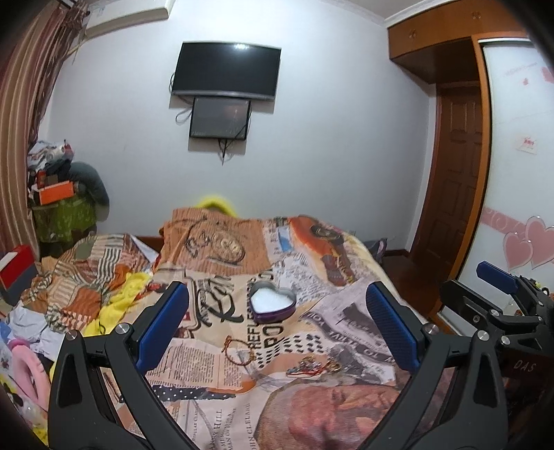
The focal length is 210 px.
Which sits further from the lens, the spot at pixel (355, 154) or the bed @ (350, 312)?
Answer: The spot at pixel (355, 154)
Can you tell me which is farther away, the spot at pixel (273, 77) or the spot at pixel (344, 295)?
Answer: The spot at pixel (273, 77)
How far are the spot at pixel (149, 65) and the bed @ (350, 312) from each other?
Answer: 185.5 centimetres
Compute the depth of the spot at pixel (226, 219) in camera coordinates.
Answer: 85.6 centimetres
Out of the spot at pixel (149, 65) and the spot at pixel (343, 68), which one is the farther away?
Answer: The spot at pixel (343, 68)
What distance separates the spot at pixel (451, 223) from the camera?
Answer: 151.0 centimetres
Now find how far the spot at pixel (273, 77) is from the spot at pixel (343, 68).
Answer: 64.7 centimetres
